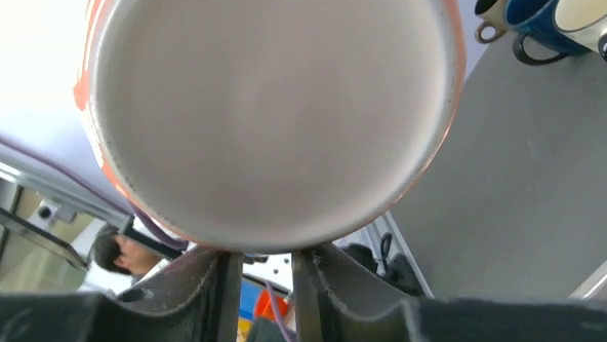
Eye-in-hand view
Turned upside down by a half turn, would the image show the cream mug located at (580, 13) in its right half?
no

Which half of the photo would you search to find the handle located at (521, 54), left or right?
right

